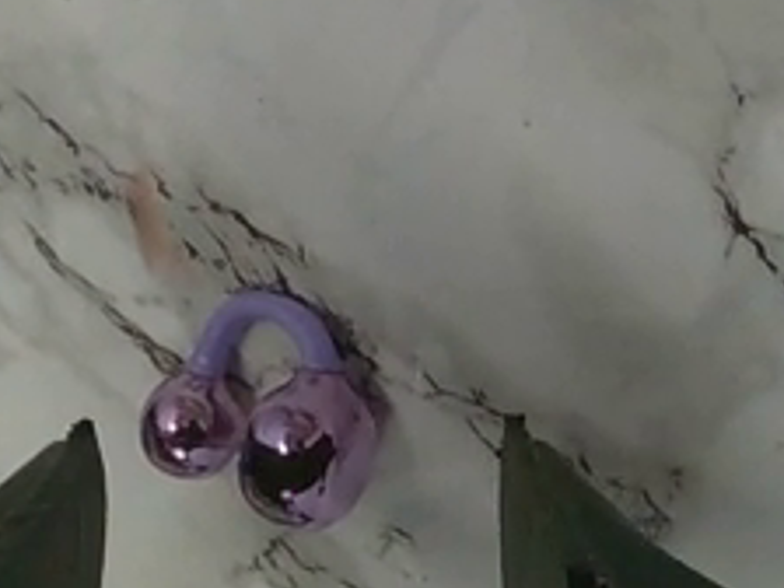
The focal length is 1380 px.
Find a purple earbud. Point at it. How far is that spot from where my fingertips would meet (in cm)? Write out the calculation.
Where the fingertips would meet: pixel (299, 469), depth ≈ 14.9 cm
Purple earbud: pixel (302, 446), depth ≈ 15.6 cm
Ahead = object depth - fingertip depth = 15.6 - 14.9 = 0.7 cm
Right of the fingertips ≈ 0.0 cm
Down from the fingertips ≈ -0.2 cm
Distance = sqrt(ahead^2 + right^2 + down^2) = sqrt(0.7^2 + 0.0^2 + (-0.2)^2) = 0.7 cm
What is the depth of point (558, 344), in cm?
15.2
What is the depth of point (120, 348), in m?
0.177
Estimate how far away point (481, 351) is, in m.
0.156
